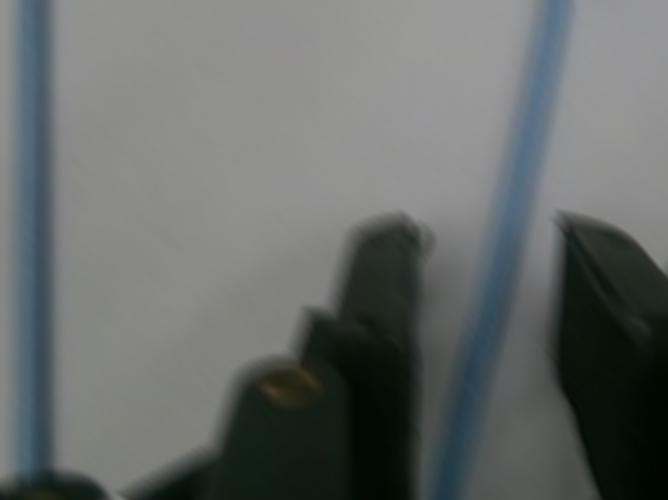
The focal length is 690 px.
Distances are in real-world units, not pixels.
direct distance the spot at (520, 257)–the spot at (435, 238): 1.4 cm
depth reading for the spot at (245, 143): 12.2 cm
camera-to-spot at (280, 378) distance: 6.5 cm
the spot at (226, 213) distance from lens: 12.0 cm
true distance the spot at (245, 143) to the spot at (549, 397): 6.6 cm
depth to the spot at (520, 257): 11.0 cm
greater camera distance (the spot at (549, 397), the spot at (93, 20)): the spot at (93, 20)
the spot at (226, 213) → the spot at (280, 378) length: 5.9 cm
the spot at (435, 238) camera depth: 11.3 cm
